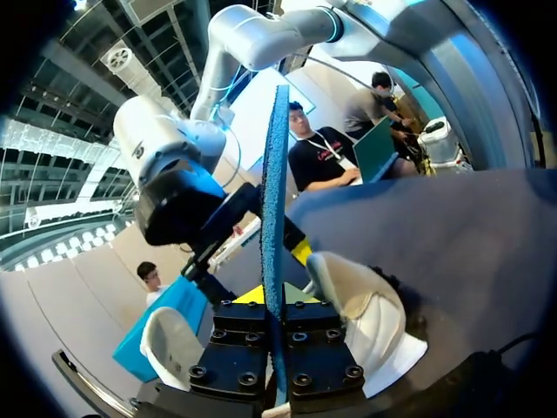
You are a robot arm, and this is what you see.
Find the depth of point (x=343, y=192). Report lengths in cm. 54.8
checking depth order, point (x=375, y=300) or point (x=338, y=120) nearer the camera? point (x=375, y=300)
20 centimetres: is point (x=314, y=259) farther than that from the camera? no
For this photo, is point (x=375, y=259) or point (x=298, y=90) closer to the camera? point (x=375, y=259)
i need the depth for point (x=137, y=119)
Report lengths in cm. 17.4
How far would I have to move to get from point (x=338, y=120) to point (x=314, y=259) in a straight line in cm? 251.9
